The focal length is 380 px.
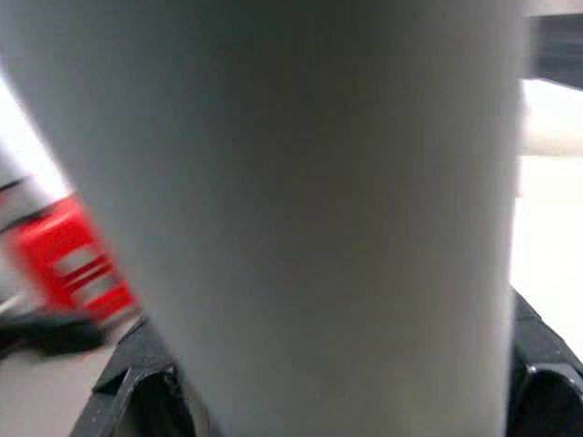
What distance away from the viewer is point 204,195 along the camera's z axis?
0.04m

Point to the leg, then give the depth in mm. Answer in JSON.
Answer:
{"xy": [301, 221], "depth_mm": 42}

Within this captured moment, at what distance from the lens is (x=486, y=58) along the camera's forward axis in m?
0.04

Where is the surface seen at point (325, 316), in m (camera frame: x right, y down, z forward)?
(0.004, 0.013, 0.048)

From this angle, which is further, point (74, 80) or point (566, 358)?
point (566, 358)

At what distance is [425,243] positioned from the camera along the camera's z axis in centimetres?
4.4

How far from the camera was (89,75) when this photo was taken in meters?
0.04

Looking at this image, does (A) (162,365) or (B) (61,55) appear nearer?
(B) (61,55)

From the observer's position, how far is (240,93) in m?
0.04

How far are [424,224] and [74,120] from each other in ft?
0.14

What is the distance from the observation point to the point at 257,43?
3.4cm

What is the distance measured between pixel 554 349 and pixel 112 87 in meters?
0.07

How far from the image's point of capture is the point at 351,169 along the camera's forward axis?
39mm

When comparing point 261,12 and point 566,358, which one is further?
point 566,358

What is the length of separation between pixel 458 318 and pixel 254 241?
0.03 m

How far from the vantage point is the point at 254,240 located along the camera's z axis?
0.04 metres

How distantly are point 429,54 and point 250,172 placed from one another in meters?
0.02

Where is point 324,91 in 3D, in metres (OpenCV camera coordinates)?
(0.003, -0.012, 0.036)
